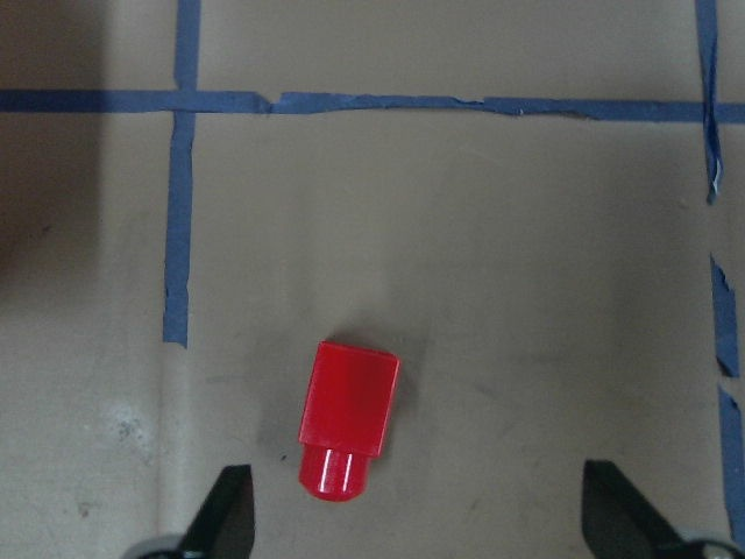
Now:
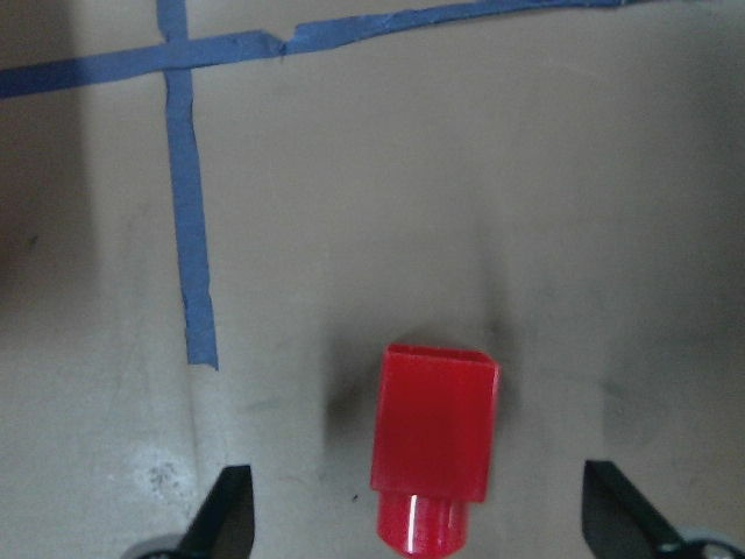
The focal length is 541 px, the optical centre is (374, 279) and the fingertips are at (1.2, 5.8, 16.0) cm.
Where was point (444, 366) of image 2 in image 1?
[361, 357]
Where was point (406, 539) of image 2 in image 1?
[320, 483]
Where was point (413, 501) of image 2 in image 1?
[328, 454]
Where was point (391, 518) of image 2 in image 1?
[310, 466]
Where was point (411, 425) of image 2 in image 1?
[333, 398]
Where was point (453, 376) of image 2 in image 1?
[367, 365]
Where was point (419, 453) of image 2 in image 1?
[337, 418]
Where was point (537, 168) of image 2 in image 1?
[448, 223]
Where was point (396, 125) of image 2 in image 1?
[348, 177]
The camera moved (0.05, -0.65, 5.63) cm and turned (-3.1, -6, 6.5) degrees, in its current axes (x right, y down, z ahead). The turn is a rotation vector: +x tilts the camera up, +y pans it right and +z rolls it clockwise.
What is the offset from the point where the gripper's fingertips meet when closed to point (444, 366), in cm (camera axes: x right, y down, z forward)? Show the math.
Match in image 1: (361, 357)
Lens distortion: small
With the camera's turn undone = (361, 357) rotated by (3.1, 6, -6.5) degrees = (425, 325)
Disparity in y = 325 - 366 = -41 px
Pixels from centre = 325 - 279 = 46 px
Depth = (focal length * move down - pixels from centre * move ahead) / disparity = (541 * (-0.65) - 46 * 5.63) / (-41) = (-351.65 - 258.98) / (-41) = -610.63 / (-41) = 14.9 cm
Right of the camera = (x - centre x) * depth / focal length = (444 - 374) * 14.9 / 541 = 1.9 cm
Down from the camera = (y - centre y) * depth / focal length = (366 - 279) * 14.9 / 541 = 2.4 cm
From the fingertips = (right, down, depth) - fingertips = (1.9, 2.4, 14.9) - (1.2, 5.8, 16.0) = (0.7, -3.4, -1.1) cm
Between the fingers? no
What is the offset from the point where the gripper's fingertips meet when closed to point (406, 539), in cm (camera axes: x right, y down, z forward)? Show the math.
Match in image 1: (320, 483)
Lens distortion: small
With the camera's turn undone = (320, 483) rotated by (3.1, 6, -6.5) degrees = (398, 451)
Disparity in y = 451 - 539 = -88 px
Pixels from centre = 451 - 279 = 172 px
Depth = (focal length * move down - pixels from centre * move ahead) / disparity = (541 * (-0.65) - 172 * 5.63) / (-88) = (-351.65 - 968.36) / (-88) = -1320.01 / (-88) = 15.0 cm
Right of the camera = (x - centre x) * depth / focal length = (406 - 374) * 15.0 / 541 = 0.9 cm
Down from the camera = (y - centre y) * depth / focal length = (539 - 279) * 15.0 / 541 = 7.2 cm
From the fingertips = (right, down, depth) - fingertips = (0.9, 7.2, 15.0) - (1.2, 5.8, 16.0) = (-0.3, 1.4, -1.0) cm
Between the fingers? maybe
